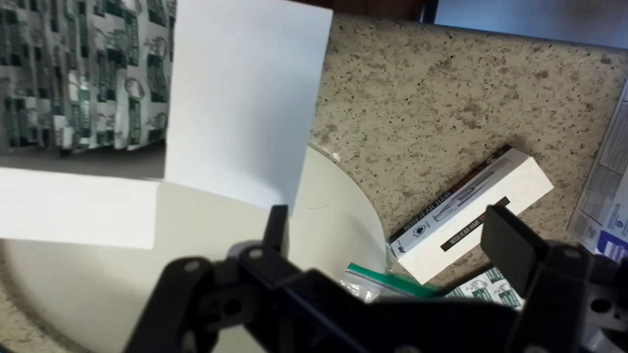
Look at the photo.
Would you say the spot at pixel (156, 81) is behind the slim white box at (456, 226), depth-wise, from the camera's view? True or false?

false

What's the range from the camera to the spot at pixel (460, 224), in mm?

That's 342 millimetres.

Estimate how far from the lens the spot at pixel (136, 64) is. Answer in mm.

Around 191 millimetres.

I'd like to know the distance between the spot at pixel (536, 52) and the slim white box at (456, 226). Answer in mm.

177 millimetres or so.

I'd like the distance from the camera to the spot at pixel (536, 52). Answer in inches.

13.2 inches from the camera.

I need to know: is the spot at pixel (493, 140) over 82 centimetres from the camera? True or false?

false

